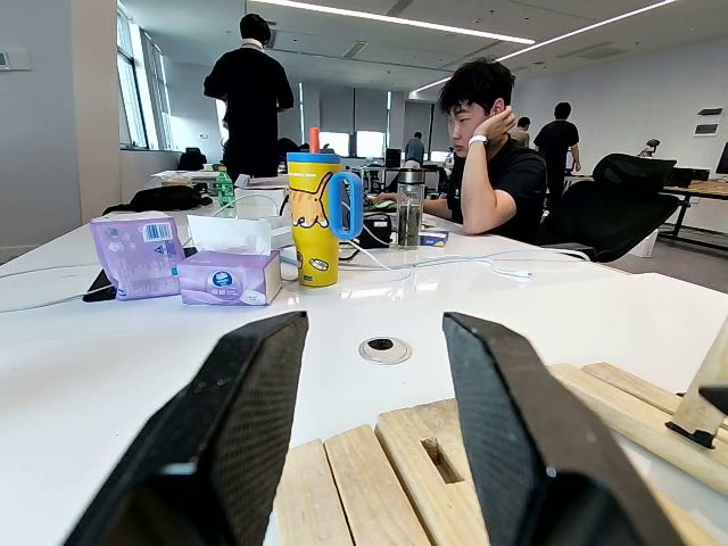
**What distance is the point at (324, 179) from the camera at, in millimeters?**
519 mm.

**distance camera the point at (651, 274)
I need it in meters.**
0.677 m.

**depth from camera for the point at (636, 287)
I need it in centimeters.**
61.2 cm.

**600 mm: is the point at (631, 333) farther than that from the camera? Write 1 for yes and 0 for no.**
0

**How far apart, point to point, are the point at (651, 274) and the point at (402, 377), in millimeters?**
632 mm.

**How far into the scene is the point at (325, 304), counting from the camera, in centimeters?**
51.1 cm.

